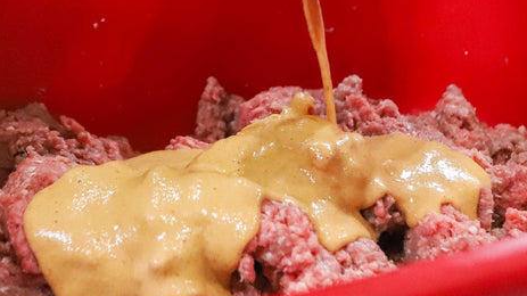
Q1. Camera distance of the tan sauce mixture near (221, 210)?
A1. 439 mm.

